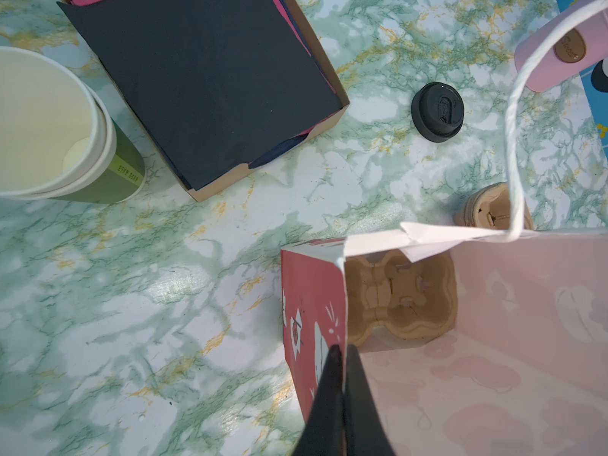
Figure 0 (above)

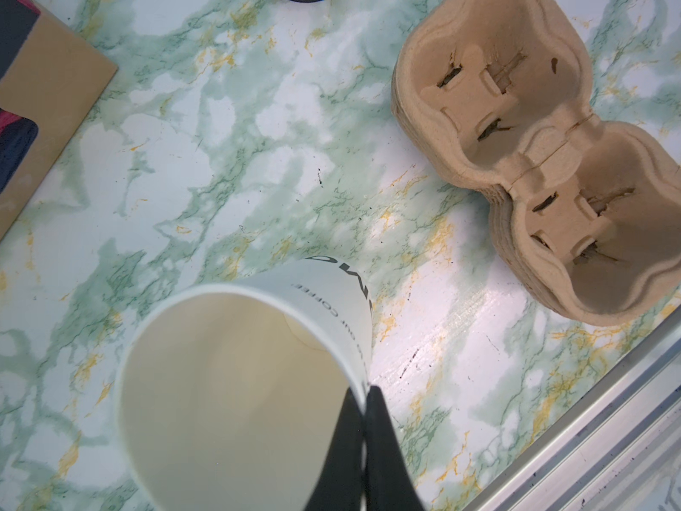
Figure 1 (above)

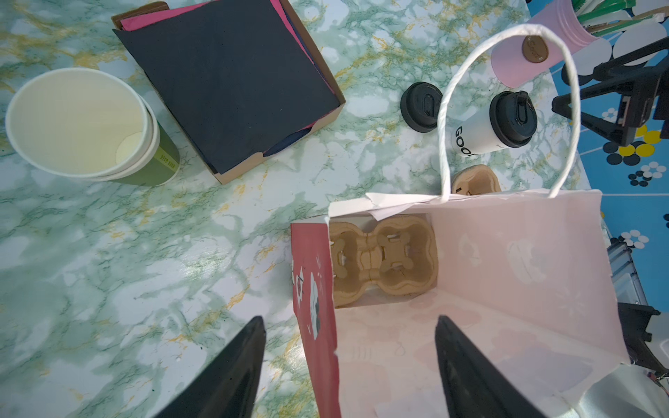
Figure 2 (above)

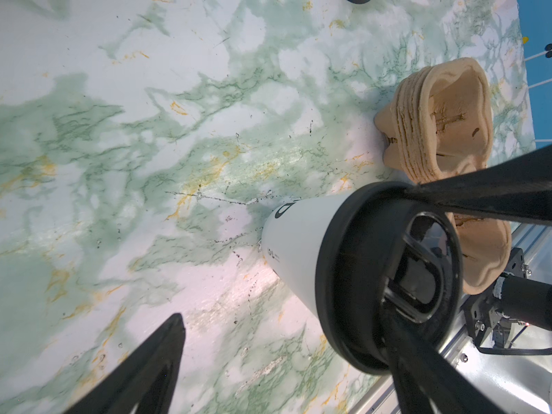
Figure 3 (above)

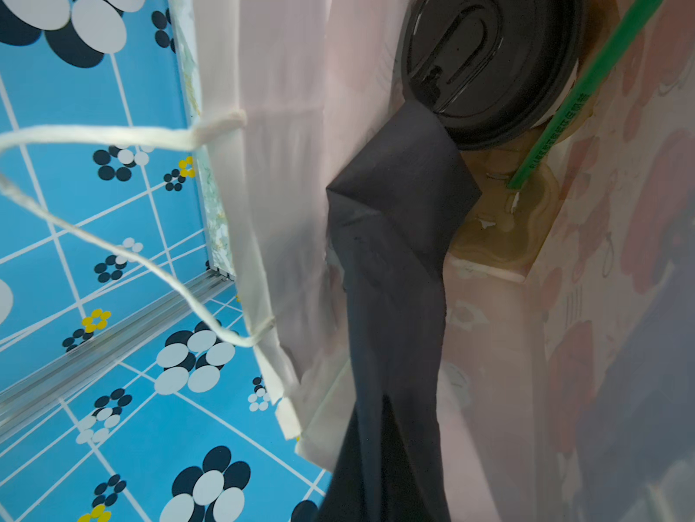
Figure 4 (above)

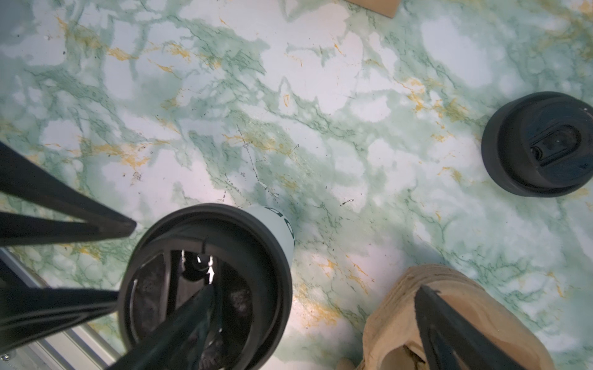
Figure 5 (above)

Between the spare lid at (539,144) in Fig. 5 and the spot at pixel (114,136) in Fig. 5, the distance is 0.417m.
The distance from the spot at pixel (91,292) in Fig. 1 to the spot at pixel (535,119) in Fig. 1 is 0.349m.
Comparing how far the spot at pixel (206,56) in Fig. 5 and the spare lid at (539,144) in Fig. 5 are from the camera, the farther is the spot at pixel (206,56) in Fig. 5.
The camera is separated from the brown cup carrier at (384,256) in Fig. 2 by 0.356m.
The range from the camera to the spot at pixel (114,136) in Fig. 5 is 0.227m.
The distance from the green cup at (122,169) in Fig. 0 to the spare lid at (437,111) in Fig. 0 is 0.405m.
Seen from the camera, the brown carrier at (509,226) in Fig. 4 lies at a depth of 0.277m.
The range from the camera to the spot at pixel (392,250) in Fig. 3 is 0.094m.
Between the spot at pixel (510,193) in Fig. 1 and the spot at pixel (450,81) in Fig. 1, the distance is 0.089m.
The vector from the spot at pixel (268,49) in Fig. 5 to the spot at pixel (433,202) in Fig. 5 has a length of 0.227m.
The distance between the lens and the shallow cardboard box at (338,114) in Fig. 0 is 0.319m.
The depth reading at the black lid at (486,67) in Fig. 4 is 0.123m.
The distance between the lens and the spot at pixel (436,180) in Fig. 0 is 0.388m.
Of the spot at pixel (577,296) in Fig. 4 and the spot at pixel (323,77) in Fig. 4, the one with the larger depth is the spot at pixel (577,296) in Fig. 4.
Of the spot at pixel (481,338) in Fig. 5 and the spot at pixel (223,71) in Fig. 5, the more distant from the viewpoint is the spot at pixel (223,71) in Fig. 5.
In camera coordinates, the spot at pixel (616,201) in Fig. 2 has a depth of 0.596m.
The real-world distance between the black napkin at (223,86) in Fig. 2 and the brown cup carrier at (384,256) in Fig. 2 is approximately 0.316m.
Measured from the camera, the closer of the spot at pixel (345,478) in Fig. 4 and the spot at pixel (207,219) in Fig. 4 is the spot at pixel (345,478) in Fig. 4.
